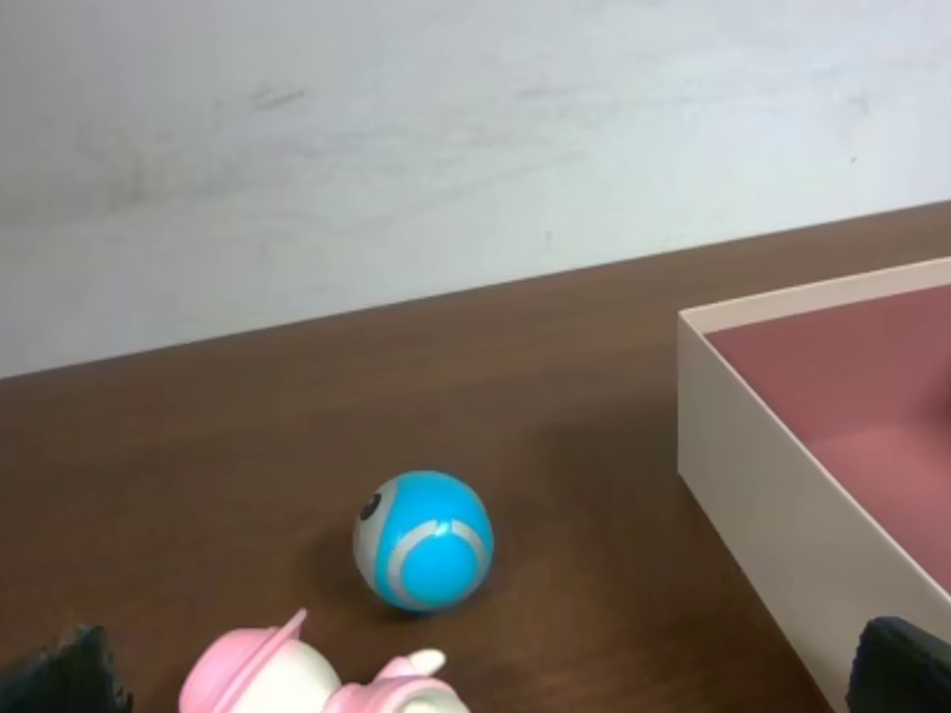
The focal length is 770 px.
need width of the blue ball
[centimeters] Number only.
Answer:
5.6
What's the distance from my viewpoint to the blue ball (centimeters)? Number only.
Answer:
30.4
